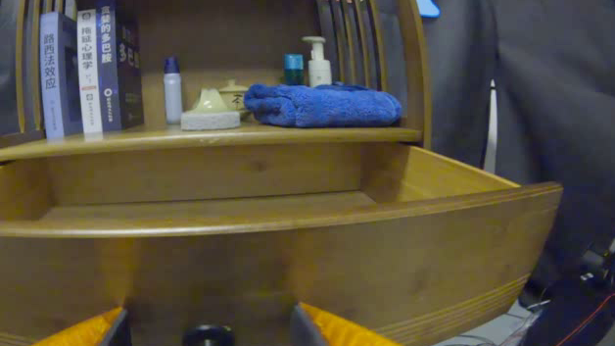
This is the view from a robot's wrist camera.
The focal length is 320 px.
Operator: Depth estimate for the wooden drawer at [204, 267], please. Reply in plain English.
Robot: The wooden drawer at [204, 267] appears at a camera distance of 12.9 centimetres.
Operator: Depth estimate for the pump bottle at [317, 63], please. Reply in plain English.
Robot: The pump bottle at [317, 63] appears at a camera distance of 58.2 centimetres.
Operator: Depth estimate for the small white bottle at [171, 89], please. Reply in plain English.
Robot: The small white bottle at [171, 89] appears at a camera distance of 50.4 centimetres.
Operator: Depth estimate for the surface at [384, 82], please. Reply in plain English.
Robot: The surface at [384, 82] appears at a camera distance of 45.8 centimetres.
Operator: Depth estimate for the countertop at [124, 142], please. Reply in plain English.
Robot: The countertop at [124, 142] appears at a camera distance of 28.2 centimetres.
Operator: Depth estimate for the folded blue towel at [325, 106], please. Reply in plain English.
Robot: The folded blue towel at [325, 106] appears at a camera distance of 36.2 centimetres.
